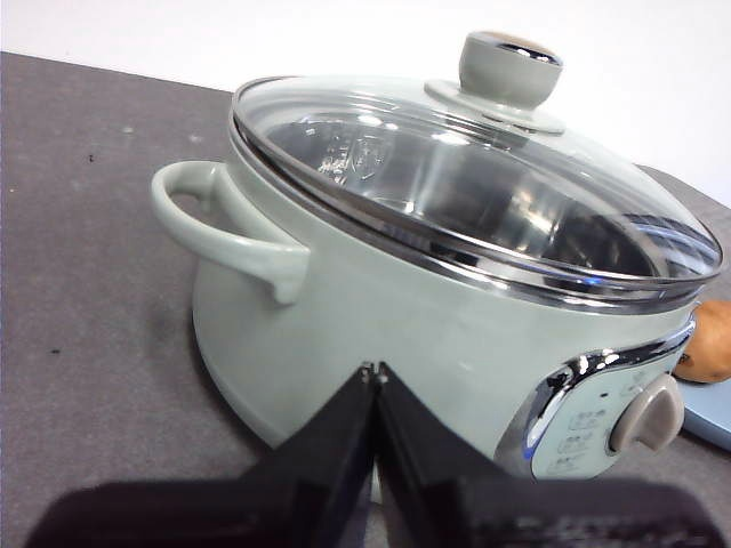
From this vantage point, how far off is point x=697, y=177? Reply in plain English.
Answer:
The distance between the camera and point x=697, y=177 comes out to 106.0 cm.
Find out if point x=539, y=372 is farther than 10 cm from the camera
Reply YES or NO.
Answer:
YES.
depth from camera for point x=657, y=434
Reply in plain English.
Answer:
The range from the camera to point x=657, y=434 is 23.3 cm.
please estimate depth for point x=264, y=265
Reply in plain English.
Answer:
Along the camera's viewing axis, point x=264, y=265 is 18.0 cm out.
